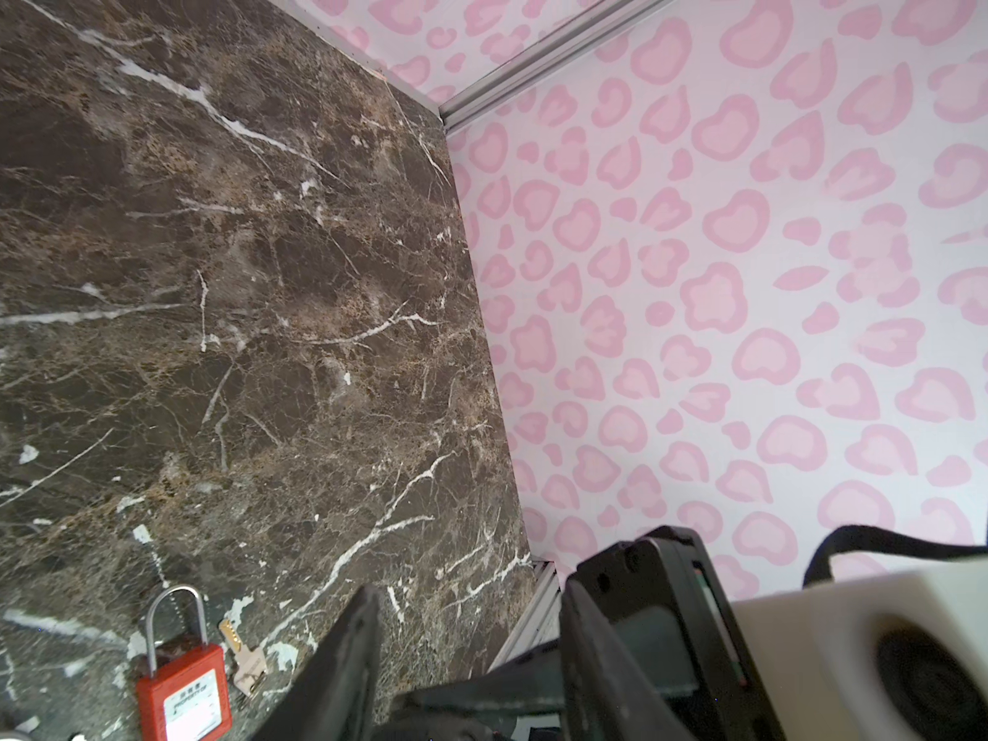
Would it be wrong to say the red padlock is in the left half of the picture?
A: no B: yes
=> A
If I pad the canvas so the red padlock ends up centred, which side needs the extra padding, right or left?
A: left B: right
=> A
